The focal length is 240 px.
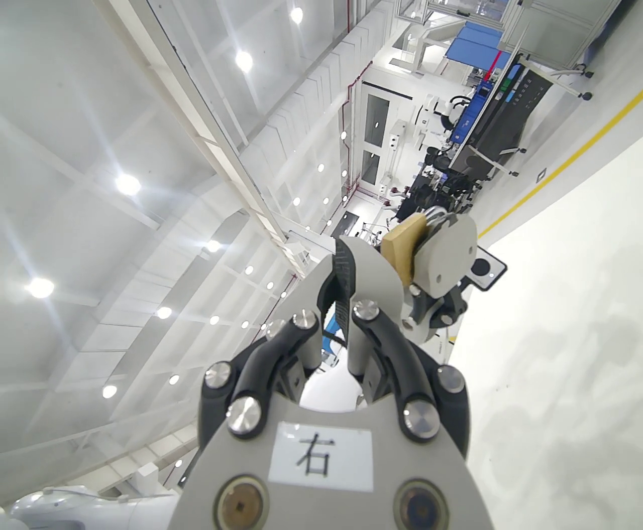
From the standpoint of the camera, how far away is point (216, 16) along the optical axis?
2996mm

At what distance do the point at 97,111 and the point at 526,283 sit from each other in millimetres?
3902

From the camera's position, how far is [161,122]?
3087 mm

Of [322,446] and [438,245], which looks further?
[438,245]

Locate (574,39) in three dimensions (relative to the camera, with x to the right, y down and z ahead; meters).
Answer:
(2.160, -1.848, 1.844)

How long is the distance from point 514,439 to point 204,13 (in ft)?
14.951

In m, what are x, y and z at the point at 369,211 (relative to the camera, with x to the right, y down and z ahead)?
(1.365, -1.279, 7.630)

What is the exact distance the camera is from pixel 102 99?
2.434 metres

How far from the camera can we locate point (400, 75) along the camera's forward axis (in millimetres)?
5796

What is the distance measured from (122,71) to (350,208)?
622.0cm

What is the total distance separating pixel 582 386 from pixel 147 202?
424.1 cm

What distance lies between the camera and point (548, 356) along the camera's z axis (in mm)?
293

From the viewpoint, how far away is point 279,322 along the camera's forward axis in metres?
0.100

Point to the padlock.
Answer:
[400, 247]

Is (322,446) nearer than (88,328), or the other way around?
(322,446)

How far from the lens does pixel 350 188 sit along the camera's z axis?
7.794 metres

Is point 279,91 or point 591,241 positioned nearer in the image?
point 591,241

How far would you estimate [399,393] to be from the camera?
0.075 m
